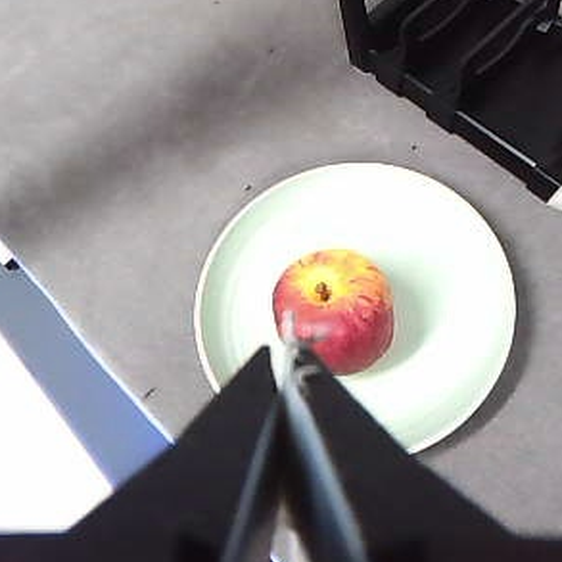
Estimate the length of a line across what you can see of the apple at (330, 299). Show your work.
Physical size ~ 7.5 cm
Edges: (290, 267), (389, 346)
Apparent size = sqrt((389 - 290)**2 + (346 - 267)**2) = 127 px
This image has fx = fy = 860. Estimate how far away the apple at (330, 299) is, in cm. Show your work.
Distance from the camera = focal length * physical size / apparent size = 860 * 7.5 / 127 = 50.8 cm
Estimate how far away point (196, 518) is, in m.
0.08
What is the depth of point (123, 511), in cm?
8.2
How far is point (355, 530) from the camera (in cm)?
8.0
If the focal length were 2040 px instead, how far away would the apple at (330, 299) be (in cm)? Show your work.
Distance from the camera = focal length * physical size / apparent size = 2040 * 7.5 / 127 = 120.5 cm
